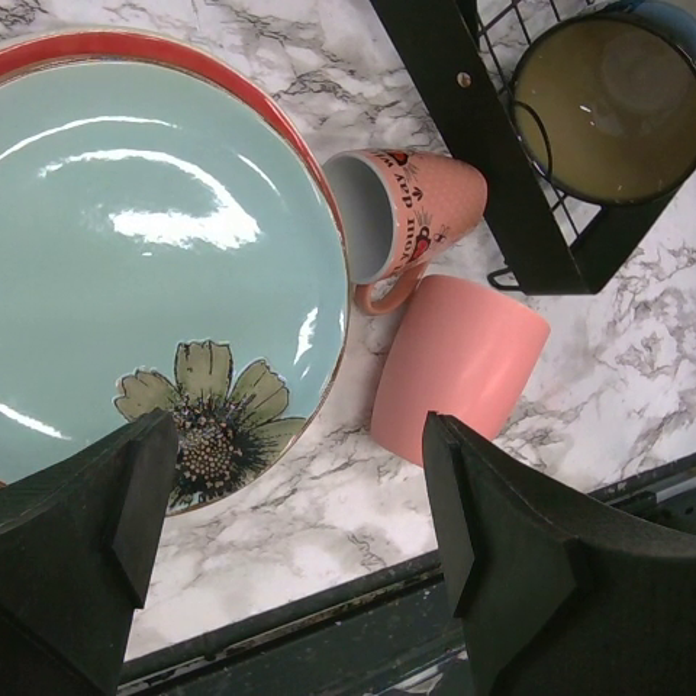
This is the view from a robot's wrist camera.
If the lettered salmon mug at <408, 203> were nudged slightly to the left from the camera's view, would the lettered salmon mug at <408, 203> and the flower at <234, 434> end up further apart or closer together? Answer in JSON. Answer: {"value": "closer together"}
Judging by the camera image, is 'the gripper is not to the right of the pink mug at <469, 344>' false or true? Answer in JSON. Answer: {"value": "true"}
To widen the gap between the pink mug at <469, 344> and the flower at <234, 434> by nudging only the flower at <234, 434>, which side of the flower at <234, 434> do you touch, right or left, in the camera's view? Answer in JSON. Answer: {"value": "right"}
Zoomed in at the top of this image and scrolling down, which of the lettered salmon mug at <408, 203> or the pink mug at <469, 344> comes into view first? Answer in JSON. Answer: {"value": "the lettered salmon mug"}
